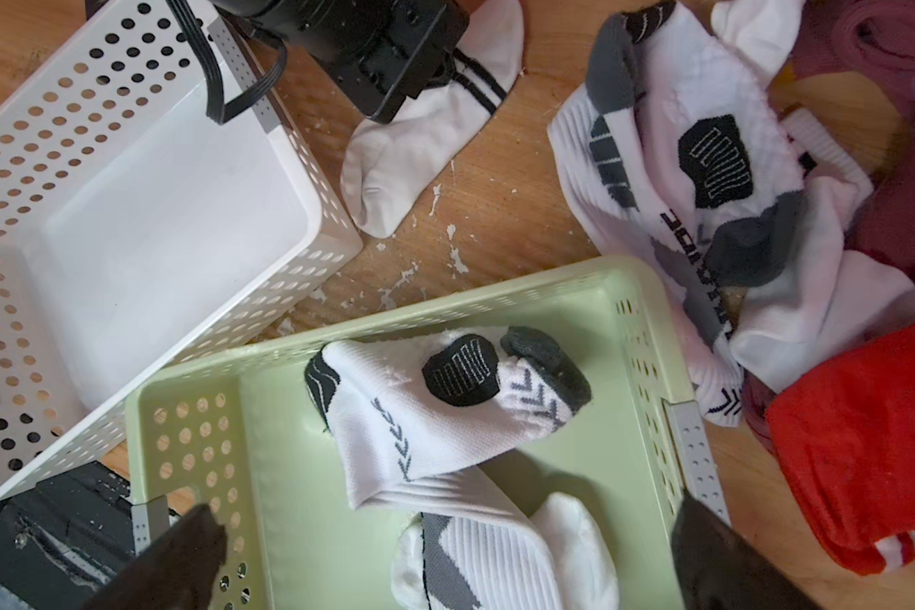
(1) Which way, up or down in its own camera frame, should the end effector shift to point directly at the white sock located at x=757, y=24?
[A] up
[B] down
Solution: A
(2) Which way should I jog the tool to line it up with the white sock located at x=757, y=24, left or right?
[A] right
[B] left
Solution: A
(3) From the tips of the fingers, how far forward along the approach axis is the white sock located at x=757, y=24?
[A] 8.5 inches
[B] 12.8 inches
Solution: A
